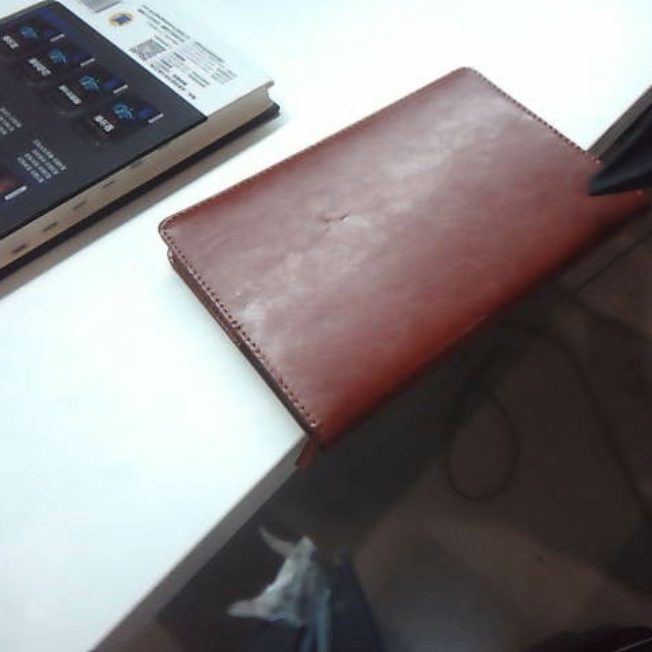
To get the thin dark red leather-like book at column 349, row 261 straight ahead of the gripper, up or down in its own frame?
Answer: down
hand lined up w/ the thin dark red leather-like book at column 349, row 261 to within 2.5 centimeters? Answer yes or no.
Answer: no
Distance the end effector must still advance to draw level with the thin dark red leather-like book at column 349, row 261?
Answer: 217 millimeters
